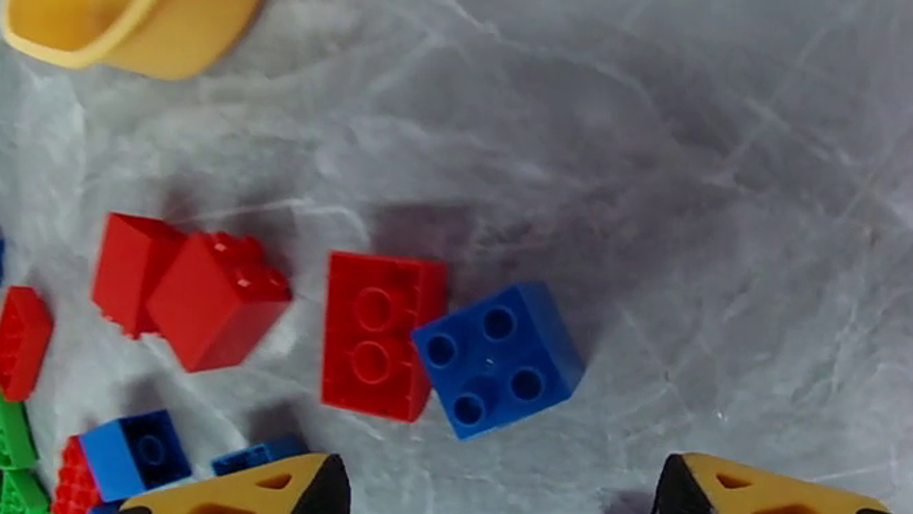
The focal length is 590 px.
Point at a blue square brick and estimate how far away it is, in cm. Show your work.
Position in the image: (499, 359)
Endpoints: (475, 302), (527, 417)
Size in the image = √((527 - 475)² + (417 - 302)²) = 126 px
Physical size ≈ 3.1 cm
Depth = focal length × physical size / size in the image = 590 × 3.1 / 126 = 14.5 cm
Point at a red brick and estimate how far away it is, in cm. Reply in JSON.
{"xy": [382, 334], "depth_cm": 16.8}
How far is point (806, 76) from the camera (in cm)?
16.3
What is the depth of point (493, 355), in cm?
13.7
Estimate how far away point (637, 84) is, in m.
0.176
